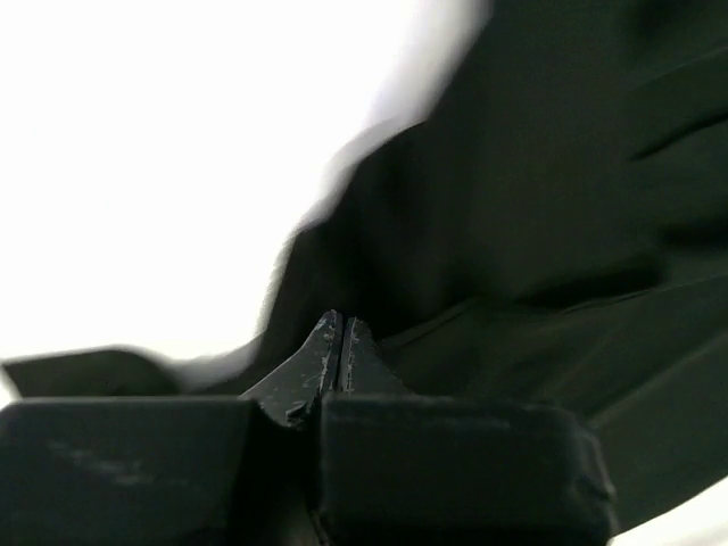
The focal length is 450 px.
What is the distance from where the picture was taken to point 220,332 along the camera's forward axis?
0.205 metres

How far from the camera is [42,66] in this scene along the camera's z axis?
0.150 m

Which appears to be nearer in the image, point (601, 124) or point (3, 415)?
point (3, 415)

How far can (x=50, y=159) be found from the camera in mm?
164

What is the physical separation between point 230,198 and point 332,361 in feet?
0.337

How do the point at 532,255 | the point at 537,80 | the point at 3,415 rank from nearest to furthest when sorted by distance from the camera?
the point at 3,415
the point at 537,80
the point at 532,255

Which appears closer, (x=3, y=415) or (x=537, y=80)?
(x=3, y=415)

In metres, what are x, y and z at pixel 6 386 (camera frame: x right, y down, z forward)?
(-0.167, 0.051, 0.205)

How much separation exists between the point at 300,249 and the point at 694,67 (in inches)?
6.52

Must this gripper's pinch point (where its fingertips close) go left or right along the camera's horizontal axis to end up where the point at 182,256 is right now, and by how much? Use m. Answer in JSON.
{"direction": "left", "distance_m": 0.070}

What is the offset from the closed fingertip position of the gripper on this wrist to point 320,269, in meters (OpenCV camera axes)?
(-0.013, -0.020, 0.045)

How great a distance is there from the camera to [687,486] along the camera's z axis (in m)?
0.268

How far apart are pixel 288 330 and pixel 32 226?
11.0 cm

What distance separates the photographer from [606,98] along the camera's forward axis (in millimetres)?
163

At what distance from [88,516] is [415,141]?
0.163m

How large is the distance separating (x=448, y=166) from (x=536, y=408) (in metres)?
0.149

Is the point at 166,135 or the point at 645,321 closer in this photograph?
the point at 166,135

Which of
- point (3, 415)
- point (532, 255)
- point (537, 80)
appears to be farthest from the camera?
point (532, 255)

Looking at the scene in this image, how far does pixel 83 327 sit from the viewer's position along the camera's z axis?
196 mm

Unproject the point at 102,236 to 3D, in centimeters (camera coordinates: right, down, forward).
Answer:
(-10.6, -1.7, 17.9)

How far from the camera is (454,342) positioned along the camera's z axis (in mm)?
204

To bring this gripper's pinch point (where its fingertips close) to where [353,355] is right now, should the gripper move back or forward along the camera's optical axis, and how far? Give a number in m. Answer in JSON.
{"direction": "back", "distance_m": 0.045}

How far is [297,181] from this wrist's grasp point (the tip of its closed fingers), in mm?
65

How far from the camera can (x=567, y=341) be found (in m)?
0.210

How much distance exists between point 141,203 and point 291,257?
6.3 cm

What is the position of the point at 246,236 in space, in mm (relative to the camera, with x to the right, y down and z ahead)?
(-49, -17, 186)

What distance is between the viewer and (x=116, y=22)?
0.147 m
